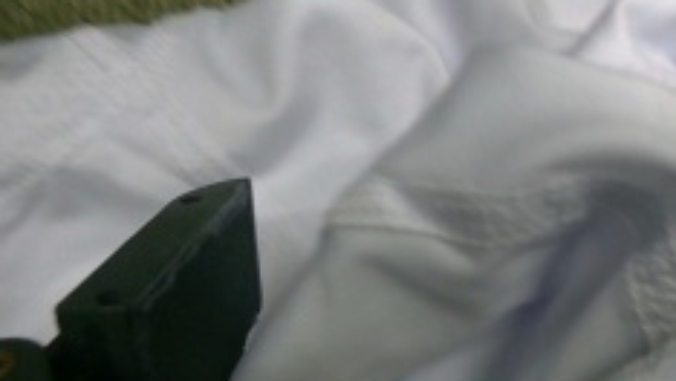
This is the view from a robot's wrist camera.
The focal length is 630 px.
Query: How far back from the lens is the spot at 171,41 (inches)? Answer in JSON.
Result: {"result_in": 4.4}
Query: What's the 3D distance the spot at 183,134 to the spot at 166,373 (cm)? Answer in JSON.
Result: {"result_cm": 4.6}
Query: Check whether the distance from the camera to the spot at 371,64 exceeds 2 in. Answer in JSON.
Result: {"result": true}
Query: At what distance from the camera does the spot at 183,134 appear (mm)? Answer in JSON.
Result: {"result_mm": 106}
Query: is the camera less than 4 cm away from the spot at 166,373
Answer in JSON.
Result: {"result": false}
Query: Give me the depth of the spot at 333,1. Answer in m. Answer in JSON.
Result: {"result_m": 0.110}
